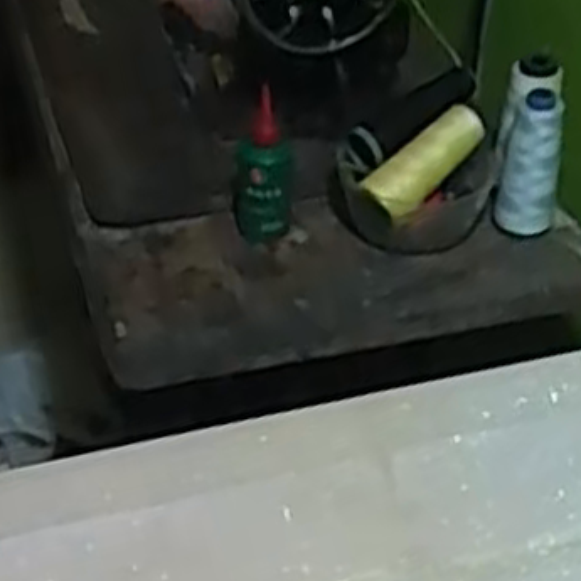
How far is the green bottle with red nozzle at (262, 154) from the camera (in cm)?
91.2
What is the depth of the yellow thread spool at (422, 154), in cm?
92.6
